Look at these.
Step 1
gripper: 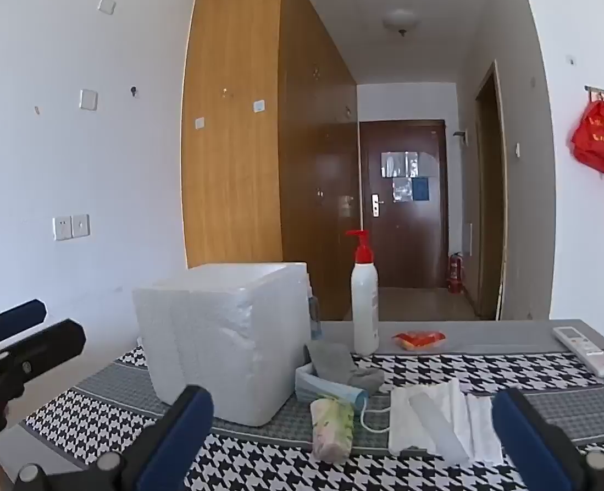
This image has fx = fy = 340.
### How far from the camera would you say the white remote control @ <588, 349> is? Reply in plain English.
The camera sees the white remote control @ <588, 349> at a depth of 36.7 cm.

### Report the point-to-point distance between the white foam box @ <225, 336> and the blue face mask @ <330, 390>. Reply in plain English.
The white foam box @ <225, 336> and the blue face mask @ <330, 390> are 13.0 cm apart.

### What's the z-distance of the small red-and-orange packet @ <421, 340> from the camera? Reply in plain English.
The small red-and-orange packet @ <421, 340> appears at a camera distance of 50.2 cm.

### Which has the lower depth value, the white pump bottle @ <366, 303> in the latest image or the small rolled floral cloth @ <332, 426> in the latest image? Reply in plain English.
Weighing the white pump bottle @ <366, 303> in the latest image against the small rolled floral cloth @ <332, 426> in the latest image for camera distance, the nearer is the small rolled floral cloth.

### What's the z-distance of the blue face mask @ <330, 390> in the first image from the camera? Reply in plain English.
The distance from the camera to the blue face mask @ <330, 390> in the first image is 34.8 cm.

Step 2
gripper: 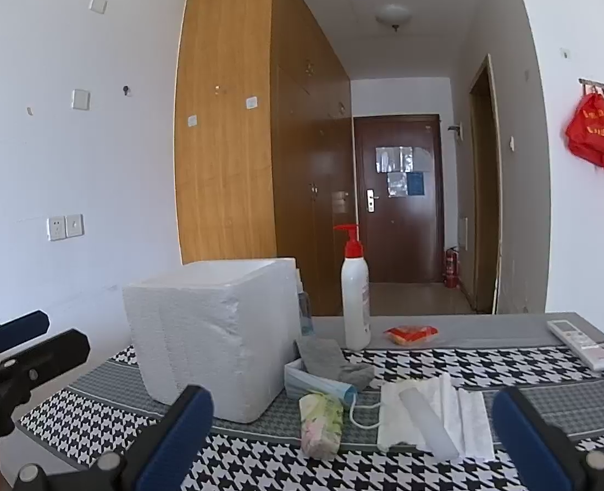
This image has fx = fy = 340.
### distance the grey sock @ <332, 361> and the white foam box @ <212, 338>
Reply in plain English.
Between the grey sock @ <332, 361> and the white foam box @ <212, 338>, the distance is 17.6 cm.

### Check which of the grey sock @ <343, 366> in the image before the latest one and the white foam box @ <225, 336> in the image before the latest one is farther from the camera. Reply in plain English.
Given the grey sock @ <343, 366> in the image before the latest one and the white foam box @ <225, 336> in the image before the latest one, the farther one from the lens is the grey sock.

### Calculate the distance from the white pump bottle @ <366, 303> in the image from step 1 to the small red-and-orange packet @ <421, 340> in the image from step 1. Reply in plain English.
From the white pump bottle @ <366, 303> in the image from step 1 to the small red-and-orange packet @ <421, 340> in the image from step 1 it is 11.1 cm.

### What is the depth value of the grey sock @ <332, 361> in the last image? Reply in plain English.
Measured from the camera, the grey sock @ <332, 361> in the last image is 43.1 cm away.

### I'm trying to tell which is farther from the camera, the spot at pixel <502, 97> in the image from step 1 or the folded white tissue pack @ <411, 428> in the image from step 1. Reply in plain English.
Of the spot at pixel <502, 97> in the image from step 1 and the folded white tissue pack @ <411, 428> in the image from step 1, the more distant from the viewpoint is the spot at pixel <502, 97> in the image from step 1.

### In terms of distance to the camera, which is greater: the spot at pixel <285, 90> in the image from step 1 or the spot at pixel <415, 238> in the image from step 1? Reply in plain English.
Between the spot at pixel <285, 90> in the image from step 1 and the spot at pixel <415, 238> in the image from step 1, the object deeper in the scene is the spot at pixel <415, 238> in the image from step 1.

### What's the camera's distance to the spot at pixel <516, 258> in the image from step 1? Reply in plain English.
The spot at pixel <516, 258> in the image from step 1 has a depth from the camera of 169.0 cm.

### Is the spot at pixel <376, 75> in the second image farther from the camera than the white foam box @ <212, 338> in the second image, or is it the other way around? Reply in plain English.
Depth comparison of the spot at pixel <376, 75> in the second image and the white foam box @ <212, 338> in the second image: the farther is the spot at pixel <376, 75> in the second image.

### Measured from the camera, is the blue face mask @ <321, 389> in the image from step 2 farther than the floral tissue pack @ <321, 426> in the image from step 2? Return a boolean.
True

